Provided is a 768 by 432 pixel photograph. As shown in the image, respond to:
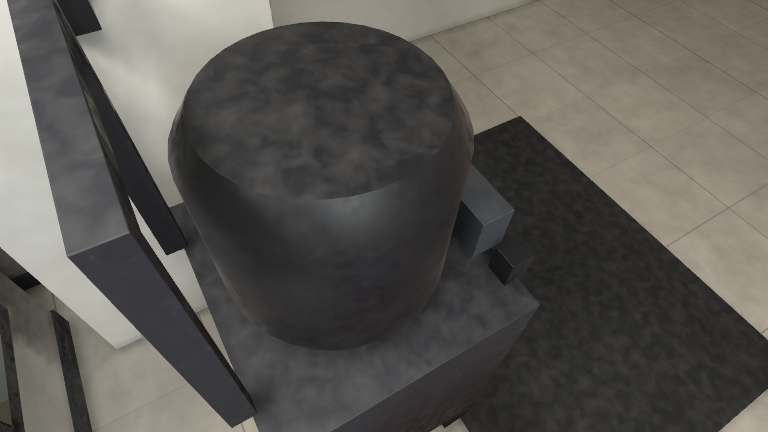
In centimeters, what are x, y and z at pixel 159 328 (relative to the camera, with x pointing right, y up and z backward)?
(-24.5, -12.3, -51.2)

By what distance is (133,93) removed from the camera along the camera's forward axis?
3.766 feet

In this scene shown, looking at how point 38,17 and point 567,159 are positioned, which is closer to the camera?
point 38,17

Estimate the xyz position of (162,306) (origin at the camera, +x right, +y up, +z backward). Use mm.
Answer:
(-230, -94, -487)

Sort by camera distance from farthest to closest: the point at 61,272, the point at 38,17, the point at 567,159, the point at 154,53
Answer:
the point at 567,159 → the point at 61,272 → the point at 154,53 → the point at 38,17

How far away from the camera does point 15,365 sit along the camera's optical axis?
1263 mm

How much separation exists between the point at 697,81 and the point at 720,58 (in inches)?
14.60

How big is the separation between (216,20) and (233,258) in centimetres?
71.4

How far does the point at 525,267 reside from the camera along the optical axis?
1025 millimetres

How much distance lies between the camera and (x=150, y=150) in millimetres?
1288

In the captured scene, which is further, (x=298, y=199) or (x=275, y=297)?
(x=275, y=297)

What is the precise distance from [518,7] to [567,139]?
4.560ft

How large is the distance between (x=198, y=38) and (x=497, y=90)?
2136 mm

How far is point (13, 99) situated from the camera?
1.018 metres

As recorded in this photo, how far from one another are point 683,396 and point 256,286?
182.9 cm

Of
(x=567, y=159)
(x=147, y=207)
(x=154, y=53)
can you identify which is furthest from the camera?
(x=567, y=159)

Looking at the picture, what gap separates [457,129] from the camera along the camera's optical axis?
2.260 feet

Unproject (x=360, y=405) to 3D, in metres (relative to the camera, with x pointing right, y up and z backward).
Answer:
(-0.044, -0.355, -0.881)

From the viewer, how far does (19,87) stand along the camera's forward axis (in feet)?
3.305

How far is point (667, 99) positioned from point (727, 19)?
4.058 feet

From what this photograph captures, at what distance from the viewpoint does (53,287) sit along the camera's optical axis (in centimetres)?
145.7

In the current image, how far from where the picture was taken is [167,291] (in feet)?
1.555

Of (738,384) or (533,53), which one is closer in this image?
(738,384)
